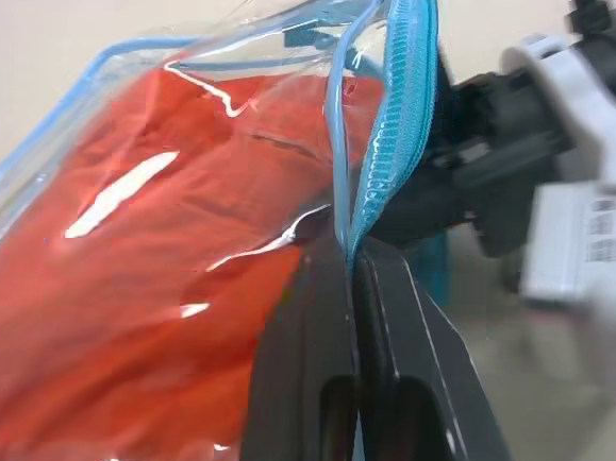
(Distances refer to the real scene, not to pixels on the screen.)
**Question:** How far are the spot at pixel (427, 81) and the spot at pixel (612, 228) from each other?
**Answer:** Roughly 5.8 cm

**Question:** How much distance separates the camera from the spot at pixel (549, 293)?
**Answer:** Roughly 8.6 cm

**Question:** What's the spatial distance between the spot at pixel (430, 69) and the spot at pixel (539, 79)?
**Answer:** Roughly 3.4 cm

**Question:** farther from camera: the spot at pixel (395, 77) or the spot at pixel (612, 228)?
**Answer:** The spot at pixel (395, 77)

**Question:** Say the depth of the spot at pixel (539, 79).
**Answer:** Roughly 12.0 cm

